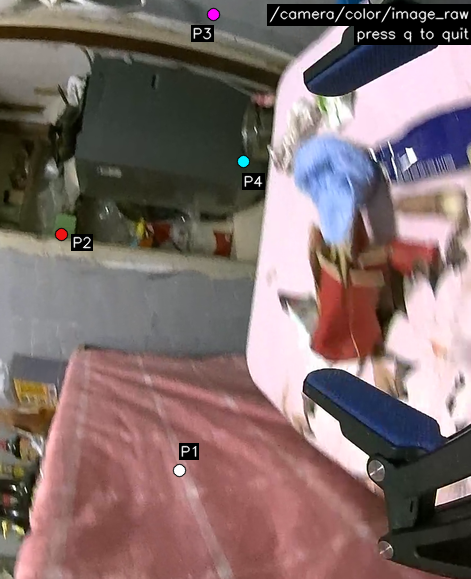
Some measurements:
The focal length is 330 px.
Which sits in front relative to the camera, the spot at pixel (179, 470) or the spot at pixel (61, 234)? spot at pixel (179, 470)
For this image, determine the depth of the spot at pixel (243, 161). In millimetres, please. 1260
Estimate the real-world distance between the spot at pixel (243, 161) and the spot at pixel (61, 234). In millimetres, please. 1152
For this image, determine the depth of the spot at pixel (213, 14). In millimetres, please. 777
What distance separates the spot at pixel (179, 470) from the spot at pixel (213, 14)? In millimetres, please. 1172
